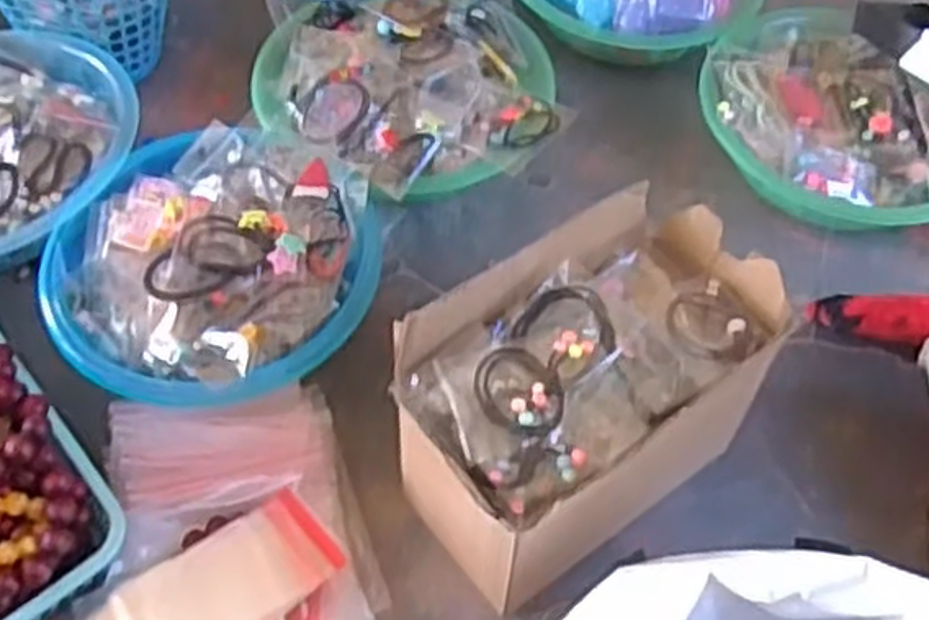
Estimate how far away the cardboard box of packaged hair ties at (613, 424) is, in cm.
63.9
